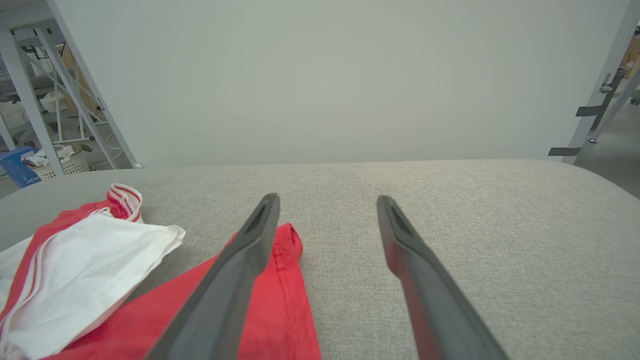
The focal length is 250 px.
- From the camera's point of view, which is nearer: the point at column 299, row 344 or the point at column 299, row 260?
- the point at column 299, row 344
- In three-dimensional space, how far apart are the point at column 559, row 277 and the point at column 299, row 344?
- approx. 0.218m
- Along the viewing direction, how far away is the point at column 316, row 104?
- approx. 0.569m
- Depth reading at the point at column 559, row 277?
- approx. 0.197m
